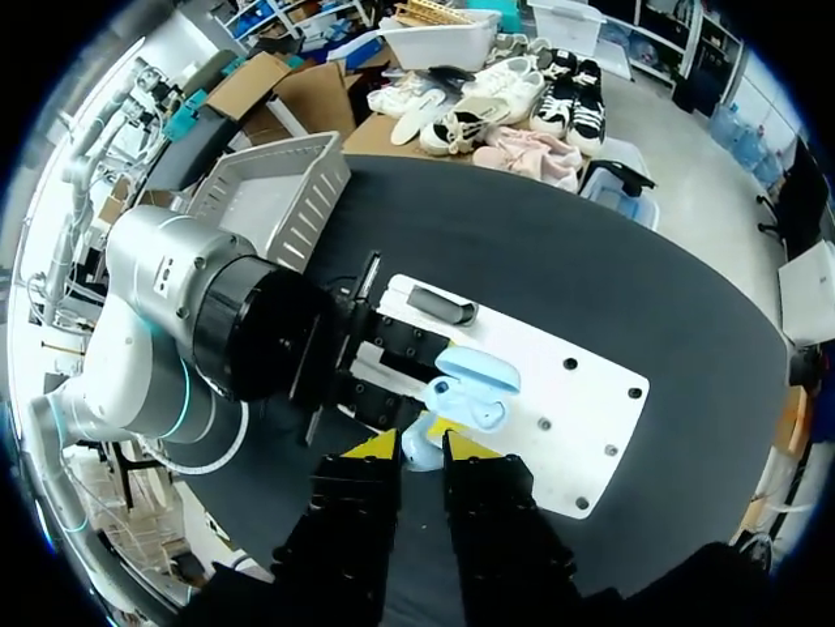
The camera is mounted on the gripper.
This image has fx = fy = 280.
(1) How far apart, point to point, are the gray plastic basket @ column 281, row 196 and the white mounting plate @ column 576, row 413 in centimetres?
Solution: Estimated: 51.7 centimeters.
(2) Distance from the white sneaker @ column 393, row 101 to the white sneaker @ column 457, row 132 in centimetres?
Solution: Estimated: 30.5 centimeters.
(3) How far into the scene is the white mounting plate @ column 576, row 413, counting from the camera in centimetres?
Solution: 22.2 centimeters or so.
